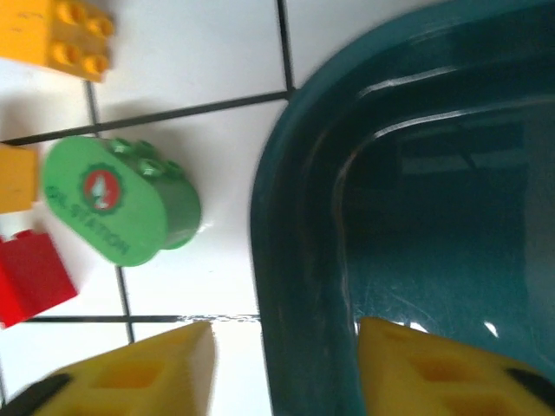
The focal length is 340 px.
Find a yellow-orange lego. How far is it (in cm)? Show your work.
Position in the image: (18, 162)
Edge pixels: (18, 148), (18, 211)
Apparent size = 211 - 148 = 63 px
Physical size ≈ 3.2 cm
Depth = focal length * physical size / apparent size = 340 * 3.2 / 63 = 17.3 cm
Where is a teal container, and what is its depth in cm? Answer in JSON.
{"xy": [403, 207], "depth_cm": 13.4}
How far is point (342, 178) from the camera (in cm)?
13.7
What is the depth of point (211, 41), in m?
0.149
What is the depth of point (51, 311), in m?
0.191
